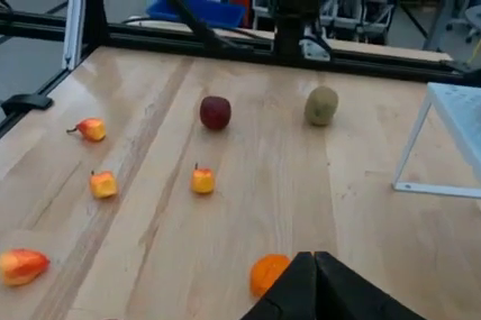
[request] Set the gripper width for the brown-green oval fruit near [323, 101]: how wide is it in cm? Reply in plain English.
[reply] Close to 4.5 cm.
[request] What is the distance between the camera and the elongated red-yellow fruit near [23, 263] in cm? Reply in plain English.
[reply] The camera is 30.3 cm from the elongated red-yellow fruit near [23, 263].
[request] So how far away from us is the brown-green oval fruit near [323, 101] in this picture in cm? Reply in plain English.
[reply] That's 53.0 cm.
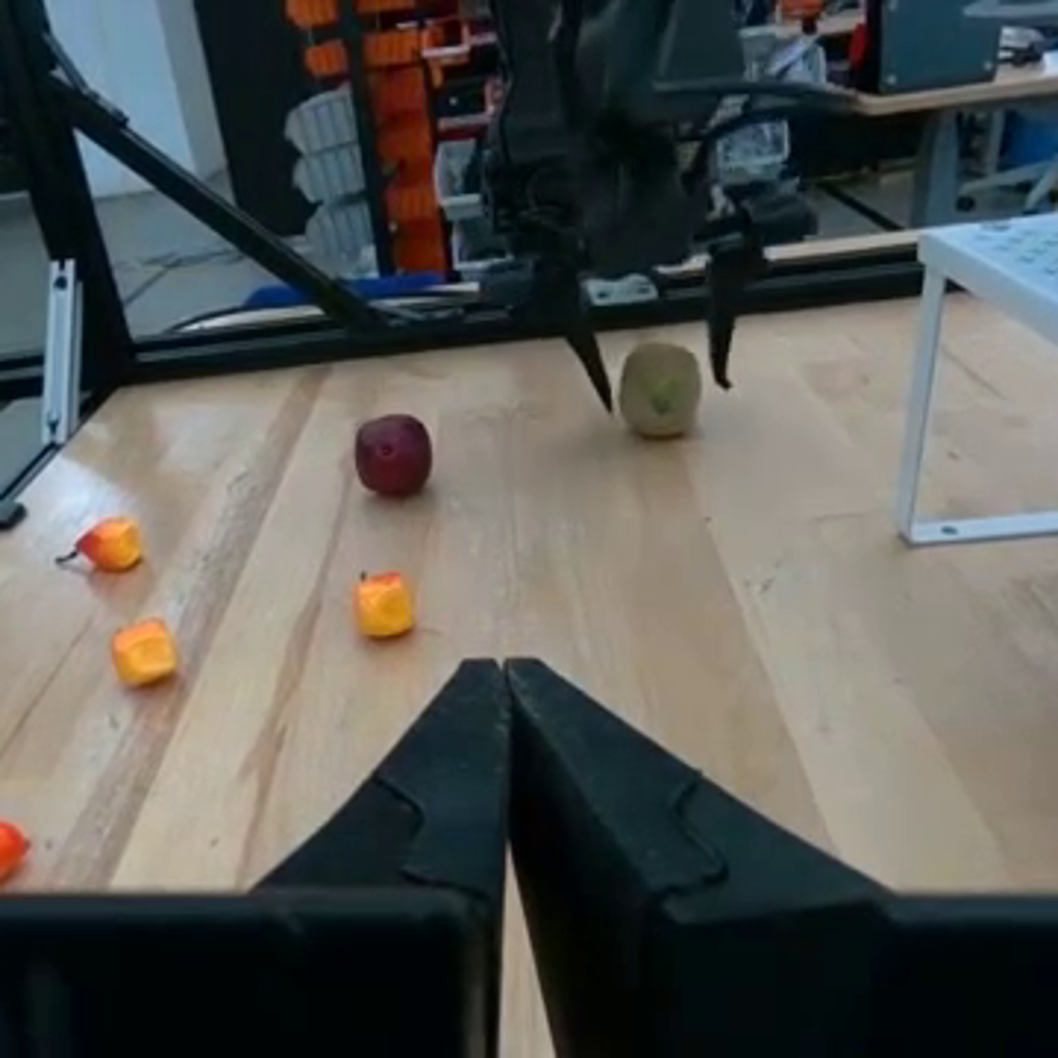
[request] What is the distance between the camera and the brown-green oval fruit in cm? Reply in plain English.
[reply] The camera is 53.9 cm from the brown-green oval fruit.
